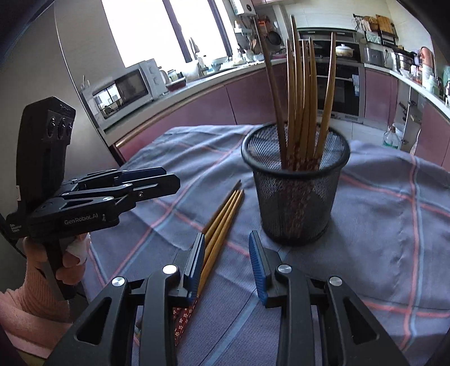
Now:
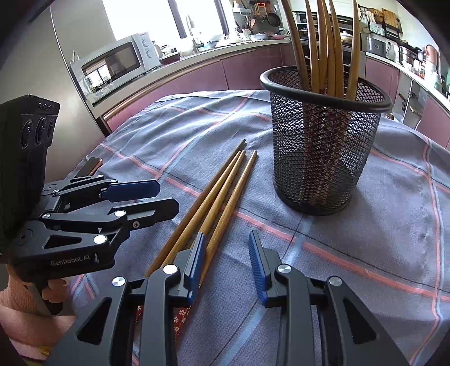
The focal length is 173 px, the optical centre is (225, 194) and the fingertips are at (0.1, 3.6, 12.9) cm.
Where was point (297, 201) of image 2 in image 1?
[276, 235]
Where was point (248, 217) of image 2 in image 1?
[238, 248]
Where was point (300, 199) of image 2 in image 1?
[278, 234]
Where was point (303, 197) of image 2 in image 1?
[280, 232]
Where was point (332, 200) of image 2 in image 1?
[306, 233]
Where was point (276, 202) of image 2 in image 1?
[261, 235]
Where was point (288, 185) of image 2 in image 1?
[268, 223]
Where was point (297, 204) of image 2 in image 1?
[276, 237]
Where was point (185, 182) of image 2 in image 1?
[191, 217]
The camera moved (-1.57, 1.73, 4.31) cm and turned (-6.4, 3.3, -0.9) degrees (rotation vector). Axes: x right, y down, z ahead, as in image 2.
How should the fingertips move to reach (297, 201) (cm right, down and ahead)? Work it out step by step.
In image 1: (276, 235)
Lens distortion: small
Corrected for the turn = (276, 235) rotated by (6.4, -3.3, 0.9) degrees = (264, 215)
Disparity in x = 264 - 297 = -33 px
Pixels from centre = 264 - 225 = 39 px
Depth = (focal length · move right - pixels from centre · move ahead) / disparity = (173 · (-1.57) - 39 · 4.31) / (-33) = (-271.61 - 168.09) / (-33) = -439.7 / (-33) = 13.3 cm
Right of the camera ≈ 5.8 cm
Down from the camera ≈ 0.6 cm
Offset = (right, down, depth) - fingertips = (5.8, 0.6, 13.3) - (0.1, 3.6, 12.9) = (5.7, -3.0, 0.4) cm
Between the fingers? no
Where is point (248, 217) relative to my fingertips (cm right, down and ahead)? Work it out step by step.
In image 1: (238, 248)
Lens distortion: small
Corrected for the turn = (238, 248) rotated by (6.4, -3.3, 0.9) degrees = (227, 227)
Disparity in x = 227 - 248 = -21 px
Pixels from centre = 227 - 225 = 2 px
Depth = (focal length · move right - pixels from centre · move ahead) / disparity = (173 · (-1.57) - 2 · 4.31) / (-21) = (-271.61 - 8.62) / (-21) = -280.23 / (-21) = 13.3 cm
Right of the camera = (x - centre x) · depth / focal length = (248 - 225) · 13.3 / 173 = 1.8 cm
Down from the camera = (y - centre y) · depth / focal length = (217 - 194) · 13.3 / 173 = 1.8 cm
Offset = (right, down, depth) - fingertips = (1.8, 1.8, 13.3) - (0.1, 3.6, 12.9) = (1.7, -1.8, 0.4) cm
Between the fingers? maybe
